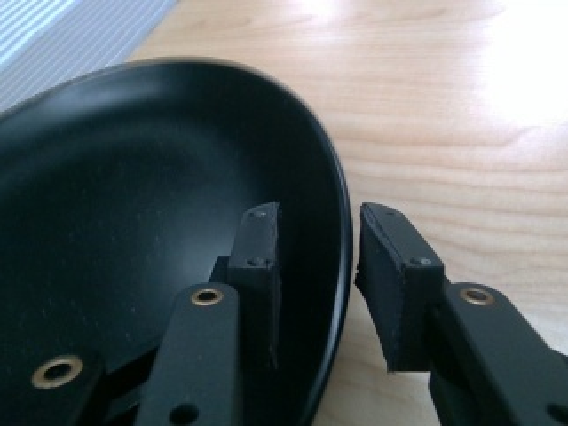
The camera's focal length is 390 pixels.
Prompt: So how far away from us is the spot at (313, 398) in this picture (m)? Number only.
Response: 0.077

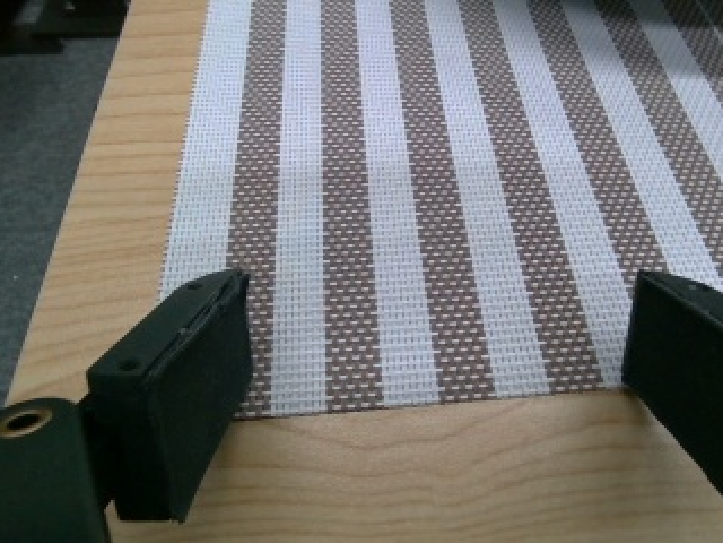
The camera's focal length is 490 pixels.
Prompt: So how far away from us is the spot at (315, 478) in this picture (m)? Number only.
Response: 0.093

